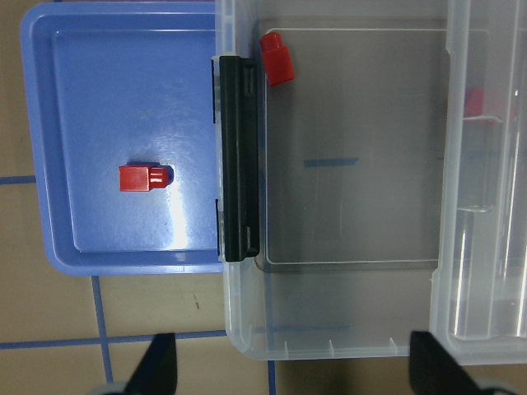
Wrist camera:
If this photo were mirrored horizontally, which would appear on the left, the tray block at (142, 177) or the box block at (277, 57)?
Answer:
the box block
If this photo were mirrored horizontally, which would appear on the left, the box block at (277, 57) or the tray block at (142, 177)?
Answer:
the box block
